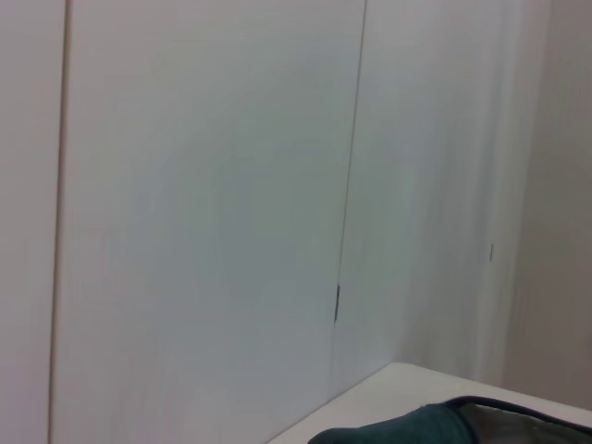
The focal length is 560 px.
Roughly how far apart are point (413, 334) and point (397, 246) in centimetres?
19.1

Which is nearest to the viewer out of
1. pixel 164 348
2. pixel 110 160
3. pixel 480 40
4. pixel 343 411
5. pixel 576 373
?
pixel 110 160

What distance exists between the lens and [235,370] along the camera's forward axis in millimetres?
516

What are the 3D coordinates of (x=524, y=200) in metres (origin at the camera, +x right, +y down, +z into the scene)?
(0.656, -0.069, 1.592)

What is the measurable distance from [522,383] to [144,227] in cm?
153.4

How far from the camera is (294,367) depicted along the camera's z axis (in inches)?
23.94

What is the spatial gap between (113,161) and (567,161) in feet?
4.80

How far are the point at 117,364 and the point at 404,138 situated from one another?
0.52 meters

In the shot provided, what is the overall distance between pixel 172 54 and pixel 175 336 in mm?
211

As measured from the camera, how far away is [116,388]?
39.6 cm

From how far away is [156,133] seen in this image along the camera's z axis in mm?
392

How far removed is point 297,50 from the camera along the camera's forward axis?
52.2 centimetres

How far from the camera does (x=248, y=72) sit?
468 millimetres

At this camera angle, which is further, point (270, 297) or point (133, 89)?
point (270, 297)

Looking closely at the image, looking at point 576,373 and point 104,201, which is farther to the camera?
point 576,373

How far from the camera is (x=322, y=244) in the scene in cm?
61.9

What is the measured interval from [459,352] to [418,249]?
413 millimetres

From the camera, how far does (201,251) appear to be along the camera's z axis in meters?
0.45

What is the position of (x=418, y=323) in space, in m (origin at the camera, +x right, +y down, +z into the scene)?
(0.214, 0.164, 0.939)

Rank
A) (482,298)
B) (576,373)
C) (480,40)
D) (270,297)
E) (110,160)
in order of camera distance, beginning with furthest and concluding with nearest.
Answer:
1. (576,373)
2. (482,298)
3. (480,40)
4. (270,297)
5. (110,160)

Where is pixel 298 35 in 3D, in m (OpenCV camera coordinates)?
(0.008, -0.174, 0.521)

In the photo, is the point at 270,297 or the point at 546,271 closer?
the point at 270,297

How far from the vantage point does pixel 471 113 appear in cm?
101.1
